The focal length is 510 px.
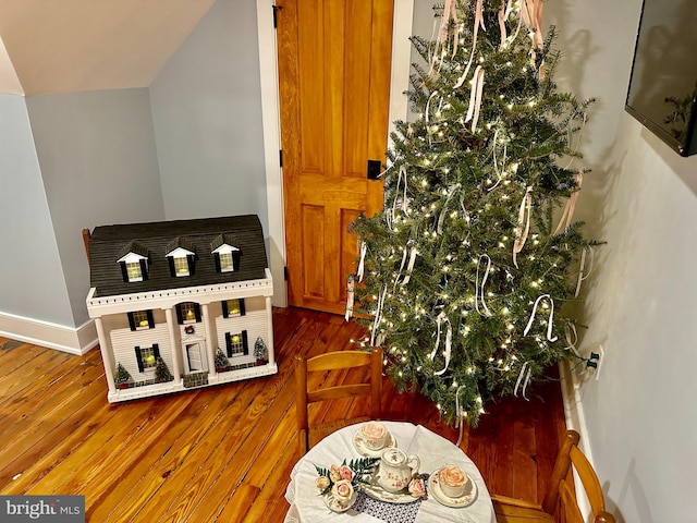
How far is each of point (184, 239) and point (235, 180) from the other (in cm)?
92

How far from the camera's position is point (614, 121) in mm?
2676

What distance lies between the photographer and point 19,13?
221 centimetres

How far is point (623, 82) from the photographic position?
2607mm

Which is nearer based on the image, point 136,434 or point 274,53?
point 136,434

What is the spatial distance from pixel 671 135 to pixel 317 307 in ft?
8.88

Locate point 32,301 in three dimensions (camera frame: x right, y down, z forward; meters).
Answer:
(-1.99, 0.25, 3.22)

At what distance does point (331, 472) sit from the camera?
1590 millimetres

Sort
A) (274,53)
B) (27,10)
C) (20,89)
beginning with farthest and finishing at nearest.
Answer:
(274,53) > (20,89) > (27,10)

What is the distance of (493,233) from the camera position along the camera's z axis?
209 centimetres

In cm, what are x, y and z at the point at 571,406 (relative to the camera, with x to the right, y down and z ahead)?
(115, 75, 264)

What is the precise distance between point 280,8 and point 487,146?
1719mm

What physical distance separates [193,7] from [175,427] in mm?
2417

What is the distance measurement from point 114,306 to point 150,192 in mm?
1299

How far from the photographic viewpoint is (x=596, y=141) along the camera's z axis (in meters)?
2.75

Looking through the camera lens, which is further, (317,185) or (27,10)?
(317,185)

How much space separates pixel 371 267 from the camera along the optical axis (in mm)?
2510

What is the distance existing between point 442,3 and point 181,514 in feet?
9.05

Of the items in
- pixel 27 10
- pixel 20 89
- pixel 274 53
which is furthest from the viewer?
pixel 274 53

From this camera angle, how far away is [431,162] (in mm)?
2107

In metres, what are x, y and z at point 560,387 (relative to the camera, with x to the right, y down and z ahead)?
(1.22, 0.73, 2.95)

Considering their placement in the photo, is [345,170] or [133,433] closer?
[133,433]

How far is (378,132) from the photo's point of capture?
3125mm
